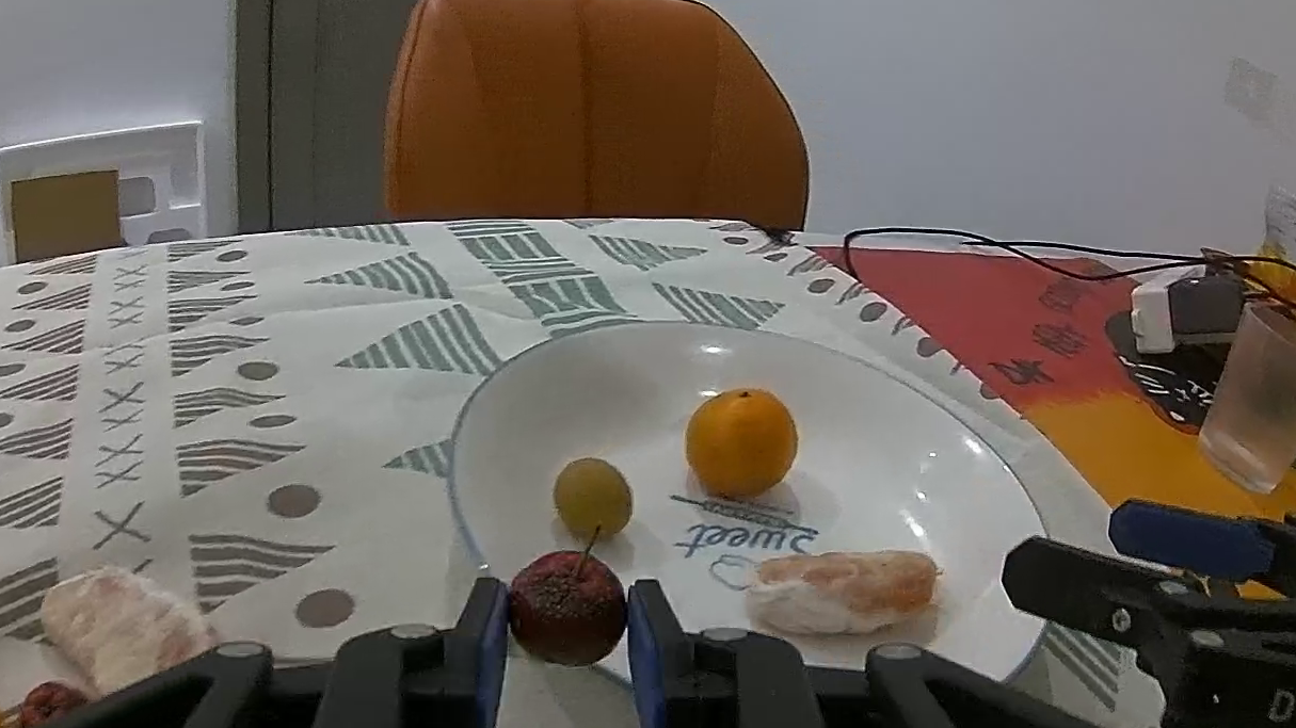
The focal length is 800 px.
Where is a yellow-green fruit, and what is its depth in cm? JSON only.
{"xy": [593, 499], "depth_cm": 25.6}
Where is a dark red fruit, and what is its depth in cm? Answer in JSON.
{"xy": [564, 604], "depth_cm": 13.9}
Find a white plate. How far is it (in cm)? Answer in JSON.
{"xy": [890, 470], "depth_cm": 30.1}
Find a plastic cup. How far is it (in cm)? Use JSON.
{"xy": [1246, 413], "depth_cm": 36.9}
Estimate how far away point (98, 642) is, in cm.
18.8
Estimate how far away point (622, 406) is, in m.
0.31
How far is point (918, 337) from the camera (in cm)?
40.5
